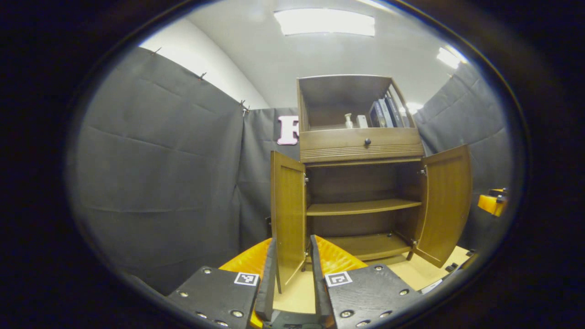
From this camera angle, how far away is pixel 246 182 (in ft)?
2.42

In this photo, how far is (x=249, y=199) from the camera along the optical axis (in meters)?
0.73

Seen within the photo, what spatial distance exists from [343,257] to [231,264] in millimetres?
83

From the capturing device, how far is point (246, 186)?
0.74m

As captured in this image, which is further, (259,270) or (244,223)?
(244,223)

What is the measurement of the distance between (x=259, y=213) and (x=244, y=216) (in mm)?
98

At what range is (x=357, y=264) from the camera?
0.07 m

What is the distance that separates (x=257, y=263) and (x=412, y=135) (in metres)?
0.46

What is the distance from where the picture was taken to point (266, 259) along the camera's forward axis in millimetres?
88

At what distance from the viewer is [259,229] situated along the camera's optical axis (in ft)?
2.35

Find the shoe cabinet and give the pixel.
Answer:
(360, 183)

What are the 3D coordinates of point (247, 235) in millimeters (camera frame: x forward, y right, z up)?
(730, -259, -446)

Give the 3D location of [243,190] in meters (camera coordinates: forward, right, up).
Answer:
(0.739, -0.256, -0.142)

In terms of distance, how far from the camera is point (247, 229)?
0.73m

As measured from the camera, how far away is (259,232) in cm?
71.6

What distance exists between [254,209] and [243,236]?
0.23 meters
